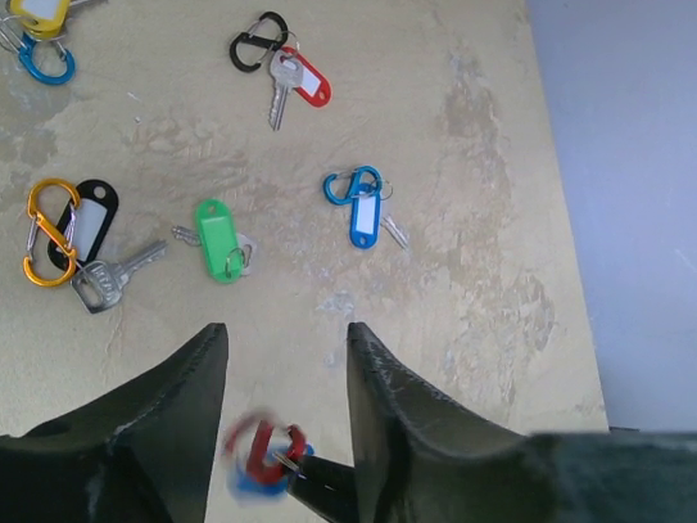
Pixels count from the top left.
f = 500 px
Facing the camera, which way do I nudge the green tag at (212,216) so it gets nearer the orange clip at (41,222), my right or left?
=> Right
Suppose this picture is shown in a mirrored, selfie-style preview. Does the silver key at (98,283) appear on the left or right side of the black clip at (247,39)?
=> Right
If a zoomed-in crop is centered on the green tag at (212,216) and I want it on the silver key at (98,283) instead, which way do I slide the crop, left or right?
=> Left
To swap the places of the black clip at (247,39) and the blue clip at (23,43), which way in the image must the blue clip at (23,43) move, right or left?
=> Right
